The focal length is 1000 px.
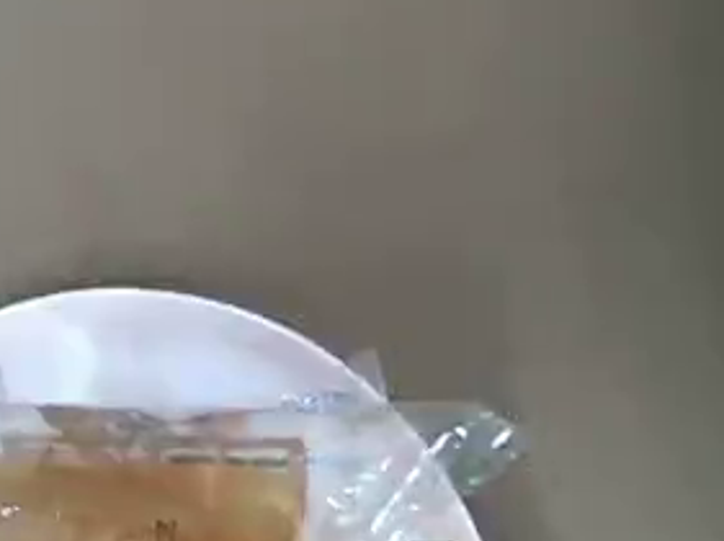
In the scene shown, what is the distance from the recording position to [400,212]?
27.3cm

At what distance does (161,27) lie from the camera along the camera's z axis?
0.902ft

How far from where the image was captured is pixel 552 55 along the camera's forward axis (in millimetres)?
282

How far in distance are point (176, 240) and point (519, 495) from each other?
109 mm

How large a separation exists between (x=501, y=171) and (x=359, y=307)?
53mm

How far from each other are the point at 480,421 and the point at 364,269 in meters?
0.049

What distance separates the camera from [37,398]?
10.03 inches

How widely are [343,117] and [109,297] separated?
0.081 meters

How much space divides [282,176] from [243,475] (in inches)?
3.85

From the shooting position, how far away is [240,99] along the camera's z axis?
0.274 m

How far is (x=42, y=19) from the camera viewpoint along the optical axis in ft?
0.896

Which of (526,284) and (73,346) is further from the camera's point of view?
(526,284)

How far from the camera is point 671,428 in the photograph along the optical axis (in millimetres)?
271

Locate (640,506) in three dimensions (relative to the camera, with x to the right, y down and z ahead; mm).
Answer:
(68, 58, 267)

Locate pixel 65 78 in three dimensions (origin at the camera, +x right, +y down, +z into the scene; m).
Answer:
(-0.083, -0.054, 0.271)

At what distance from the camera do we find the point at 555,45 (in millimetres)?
282

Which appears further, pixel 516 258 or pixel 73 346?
pixel 516 258

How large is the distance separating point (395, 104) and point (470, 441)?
0.091 metres

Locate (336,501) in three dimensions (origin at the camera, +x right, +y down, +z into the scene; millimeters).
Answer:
(-7, 55, 245)

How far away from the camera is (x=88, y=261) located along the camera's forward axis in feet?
0.869
